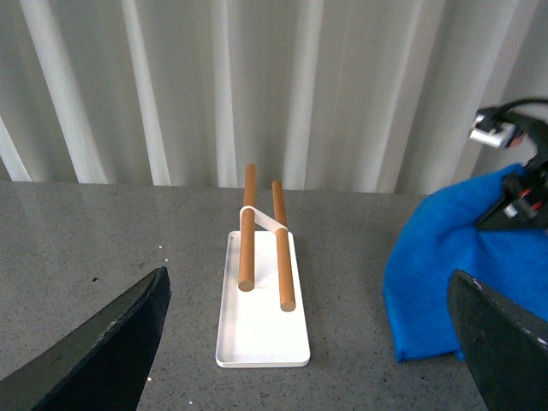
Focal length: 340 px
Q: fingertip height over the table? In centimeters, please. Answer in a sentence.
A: The fingertips are 26.9 centimetres off the table.
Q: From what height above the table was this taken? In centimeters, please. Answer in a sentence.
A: The lens's height over the table is 33.8 centimetres.
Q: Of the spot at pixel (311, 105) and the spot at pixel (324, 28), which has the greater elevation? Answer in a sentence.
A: The one that's higher is the spot at pixel (324, 28).
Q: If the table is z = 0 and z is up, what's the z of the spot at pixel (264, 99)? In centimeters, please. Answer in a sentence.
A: Measured up from the table, the spot at pixel (264, 99) is at 19.2 centimetres.
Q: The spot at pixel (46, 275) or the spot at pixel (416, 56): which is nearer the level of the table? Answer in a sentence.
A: The one that's lower is the spot at pixel (46, 275).
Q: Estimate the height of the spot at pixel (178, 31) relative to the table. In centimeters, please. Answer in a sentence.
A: The spot at pixel (178, 31) is 30.4 centimetres above the table.
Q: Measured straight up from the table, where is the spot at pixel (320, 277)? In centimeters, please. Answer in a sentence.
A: Measured up from the table, the spot at pixel (320, 277) is at 0.0 centimetres.
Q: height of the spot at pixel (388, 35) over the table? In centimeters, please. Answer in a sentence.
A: Measured up from the table, the spot at pixel (388, 35) is at 31.3 centimetres.
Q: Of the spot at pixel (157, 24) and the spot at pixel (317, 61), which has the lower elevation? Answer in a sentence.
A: Of the spot at pixel (157, 24) and the spot at pixel (317, 61), the spot at pixel (317, 61) is lower.
